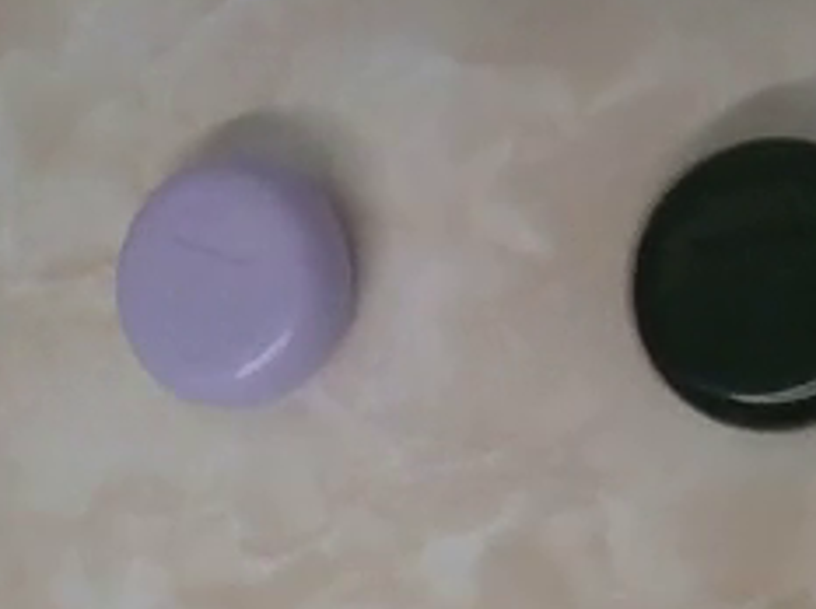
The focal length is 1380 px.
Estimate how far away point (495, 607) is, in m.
0.26
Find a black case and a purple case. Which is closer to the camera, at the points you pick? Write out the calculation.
Black case: pixel (779, 281), depth ≈ 22.6 cm
Purple case: pixel (236, 281), depth ≈ 26.2 cm
Compare the depths: 22.6 < 26.2
Closer to the camera: black case
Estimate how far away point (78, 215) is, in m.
0.30
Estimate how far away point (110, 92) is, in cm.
29.9
